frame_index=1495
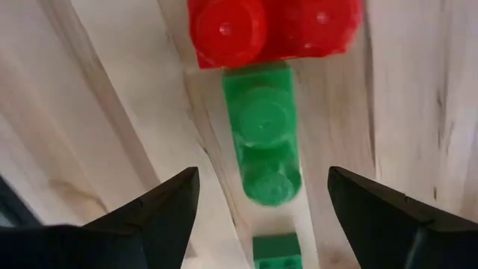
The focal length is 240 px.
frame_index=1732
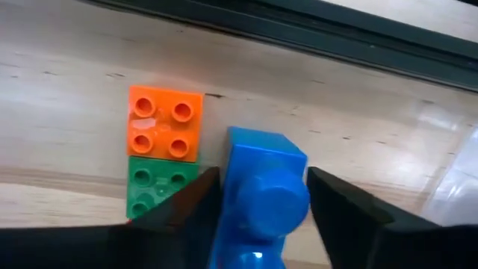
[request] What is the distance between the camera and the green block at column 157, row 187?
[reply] 11.6 cm
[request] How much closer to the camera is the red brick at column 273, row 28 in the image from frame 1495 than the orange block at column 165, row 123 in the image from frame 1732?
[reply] 2.1 cm
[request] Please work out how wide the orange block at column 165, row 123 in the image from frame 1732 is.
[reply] 3.1 cm
